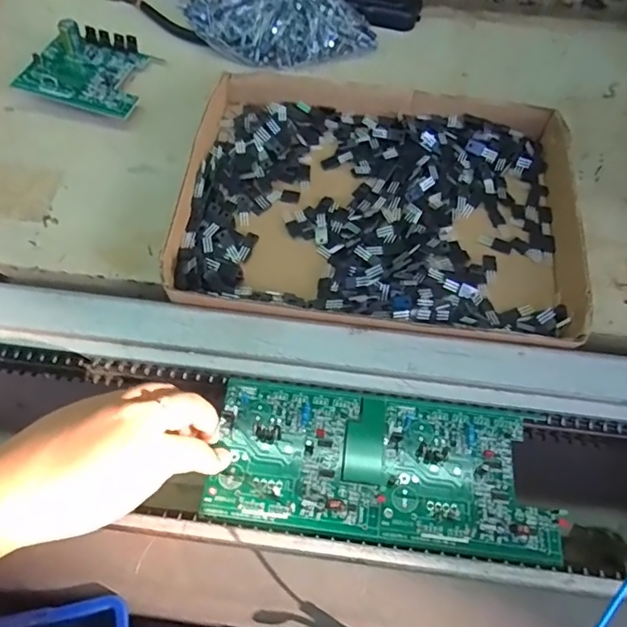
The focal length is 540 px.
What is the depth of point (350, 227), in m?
0.422
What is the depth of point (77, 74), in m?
0.492
